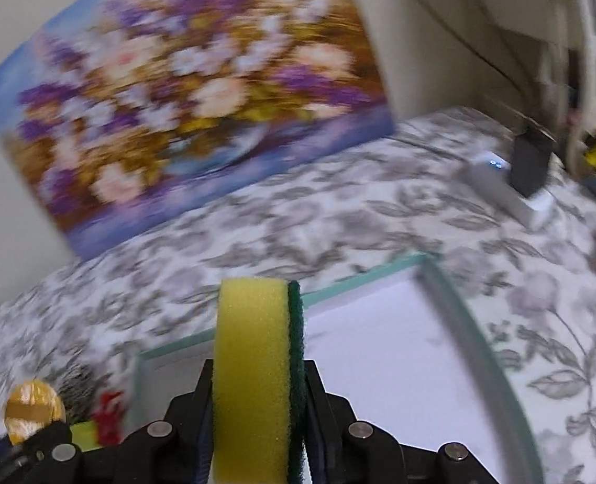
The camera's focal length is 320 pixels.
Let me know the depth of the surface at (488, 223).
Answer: From the viewpoint of this photo, the surface at (488, 223) is 31.7cm away.
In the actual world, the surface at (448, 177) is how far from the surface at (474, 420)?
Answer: A string stretched from the surface at (448, 177) to the surface at (474, 420) would measure 29.6cm.
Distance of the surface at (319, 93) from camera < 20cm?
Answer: no
